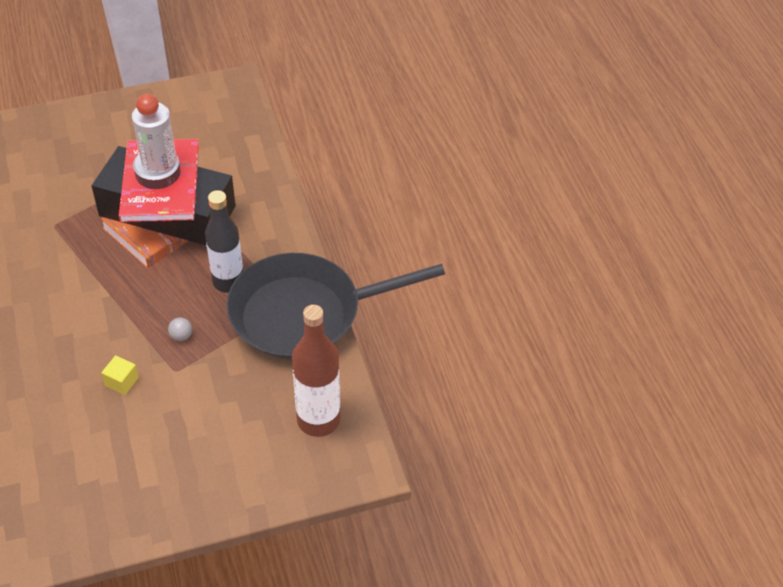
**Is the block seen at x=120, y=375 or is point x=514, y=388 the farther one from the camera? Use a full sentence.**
Ranking the block seen at x=120, y=375 and point x=514, y=388 by depth, the farther comes out as point x=514, y=388.

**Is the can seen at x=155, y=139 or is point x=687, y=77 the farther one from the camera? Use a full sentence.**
Ranking the can seen at x=155, y=139 and point x=687, y=77 by depth, the farther comes out as point x=687, y=77.

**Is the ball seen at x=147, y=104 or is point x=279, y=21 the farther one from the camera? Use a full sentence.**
Ranking the ball seen at x=147, y=104 and point x=279, y=21 by depth, the farther comes out as point x=279, y=21.

